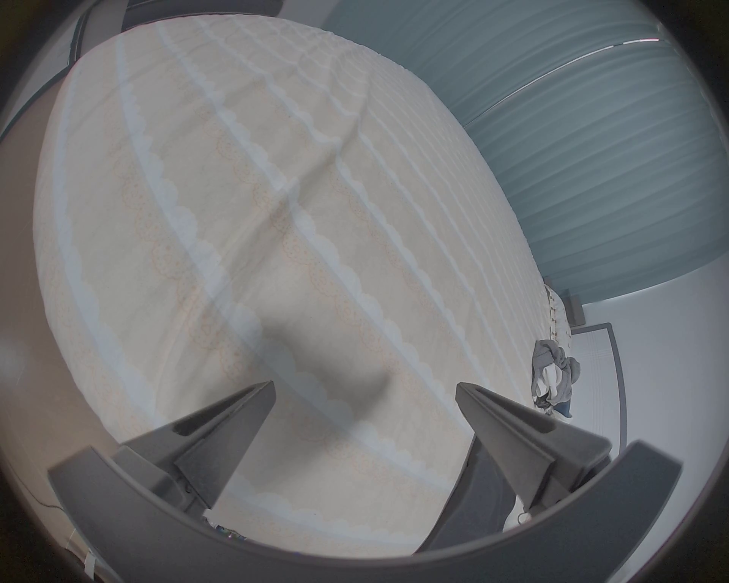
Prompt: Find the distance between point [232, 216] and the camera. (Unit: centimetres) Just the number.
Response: 11.1

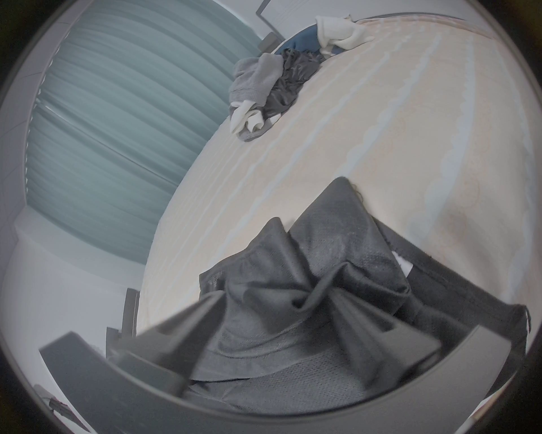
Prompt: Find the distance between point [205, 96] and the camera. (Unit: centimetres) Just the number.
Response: 103.4

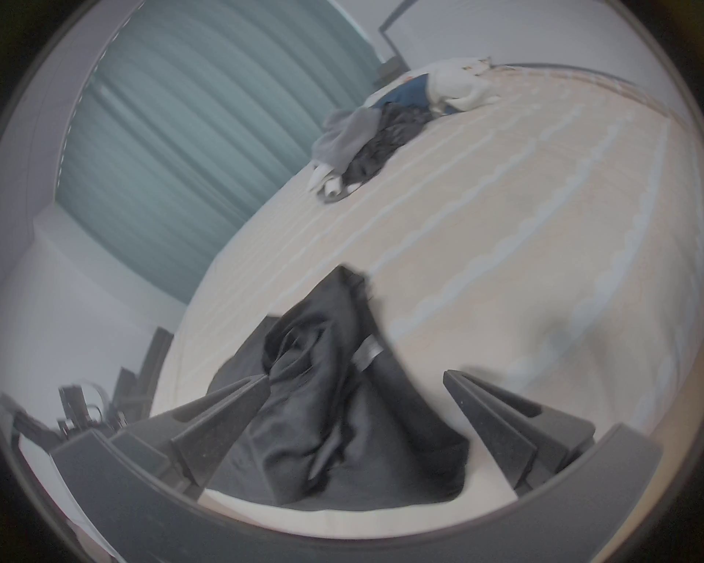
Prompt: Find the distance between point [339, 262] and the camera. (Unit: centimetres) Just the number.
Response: 24.6

